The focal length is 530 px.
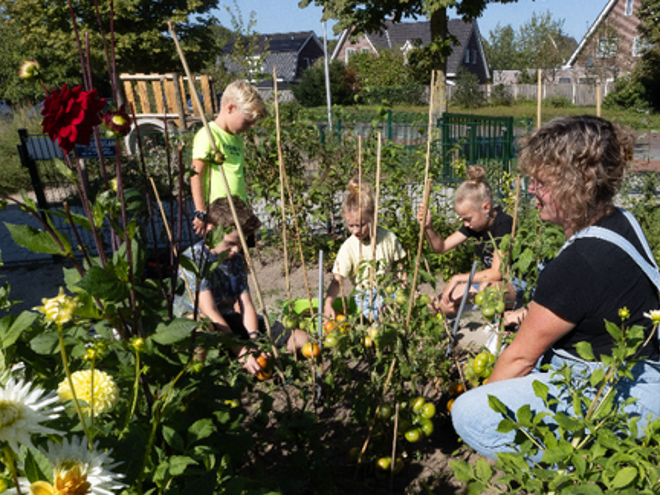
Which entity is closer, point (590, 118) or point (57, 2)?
point (590, 118)

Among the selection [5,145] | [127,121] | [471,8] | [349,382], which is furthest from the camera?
[5,145]

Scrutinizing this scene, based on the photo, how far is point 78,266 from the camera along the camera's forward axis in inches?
41.7

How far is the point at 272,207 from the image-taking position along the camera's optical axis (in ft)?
15.9

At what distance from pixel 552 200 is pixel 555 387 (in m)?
0.59

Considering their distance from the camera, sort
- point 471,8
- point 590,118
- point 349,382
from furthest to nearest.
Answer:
1. point 471,8
2. point 349,382
3. point 590,118

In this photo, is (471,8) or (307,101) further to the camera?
(307,101)

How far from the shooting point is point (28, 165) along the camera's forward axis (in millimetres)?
4526

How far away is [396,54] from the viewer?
28.6m

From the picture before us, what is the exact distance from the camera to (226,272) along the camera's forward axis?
2641mm

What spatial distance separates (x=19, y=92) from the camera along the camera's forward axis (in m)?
19.3

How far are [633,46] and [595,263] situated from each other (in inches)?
1304

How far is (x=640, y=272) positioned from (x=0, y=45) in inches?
1129

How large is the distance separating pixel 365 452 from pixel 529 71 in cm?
3796

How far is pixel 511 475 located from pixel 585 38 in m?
32.0

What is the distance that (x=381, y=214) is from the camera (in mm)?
4101

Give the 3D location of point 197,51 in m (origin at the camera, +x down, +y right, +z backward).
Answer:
(-7.24, -4.89, -19.42)

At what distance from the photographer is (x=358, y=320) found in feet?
7.36

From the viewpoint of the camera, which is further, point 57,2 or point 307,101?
point 307,101

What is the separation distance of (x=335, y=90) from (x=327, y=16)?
1970 centimetres

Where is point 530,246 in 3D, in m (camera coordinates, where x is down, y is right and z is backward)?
(0.00, 0.85, -2.29)

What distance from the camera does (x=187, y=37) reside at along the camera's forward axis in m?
20.0

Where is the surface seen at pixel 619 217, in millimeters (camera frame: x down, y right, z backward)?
(-94, 915, -1730)
